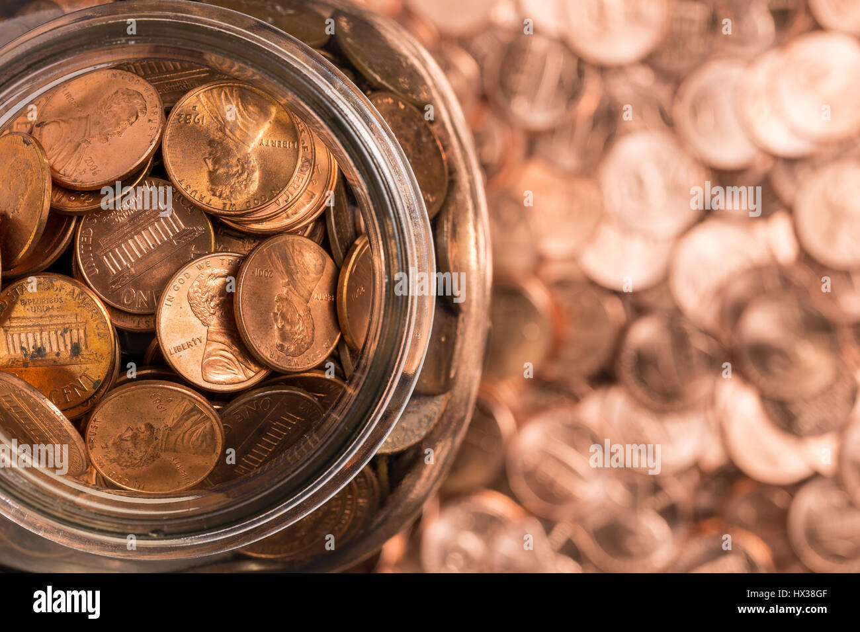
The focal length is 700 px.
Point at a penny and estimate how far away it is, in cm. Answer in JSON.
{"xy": [155, 437], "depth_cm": 9.7}
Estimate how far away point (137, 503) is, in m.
0.097
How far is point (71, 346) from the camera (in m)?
0.097
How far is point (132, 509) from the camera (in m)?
0.096
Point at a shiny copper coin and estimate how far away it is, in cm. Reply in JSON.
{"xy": [142, 245], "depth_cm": 9.9}
